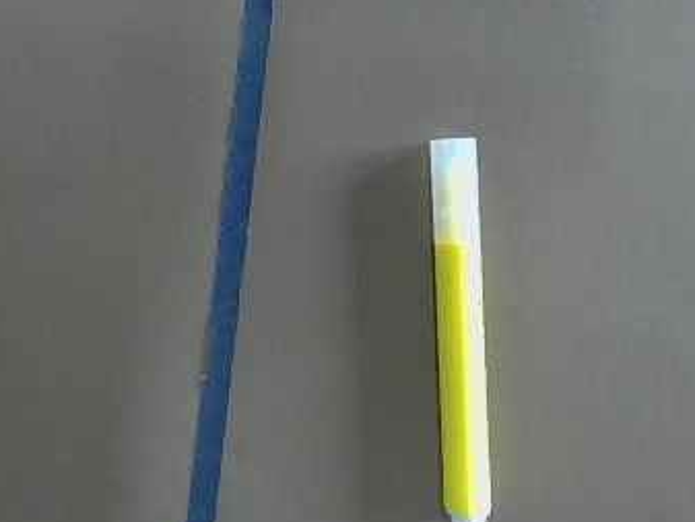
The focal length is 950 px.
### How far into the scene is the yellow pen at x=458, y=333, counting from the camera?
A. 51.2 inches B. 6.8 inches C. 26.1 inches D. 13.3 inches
D. 13.3 inches

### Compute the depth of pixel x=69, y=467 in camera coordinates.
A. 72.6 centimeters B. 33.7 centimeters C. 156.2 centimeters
B. 33.7 centimeters

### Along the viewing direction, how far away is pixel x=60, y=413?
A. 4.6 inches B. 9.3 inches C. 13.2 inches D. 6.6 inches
C. 13.2 inches

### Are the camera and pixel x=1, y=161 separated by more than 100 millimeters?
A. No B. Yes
B. Yes

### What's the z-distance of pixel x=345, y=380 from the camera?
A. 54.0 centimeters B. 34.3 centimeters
B. 34.3 centimeters

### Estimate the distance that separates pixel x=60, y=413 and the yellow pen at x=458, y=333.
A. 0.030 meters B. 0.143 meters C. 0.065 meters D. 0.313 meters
B. 0.143 meters

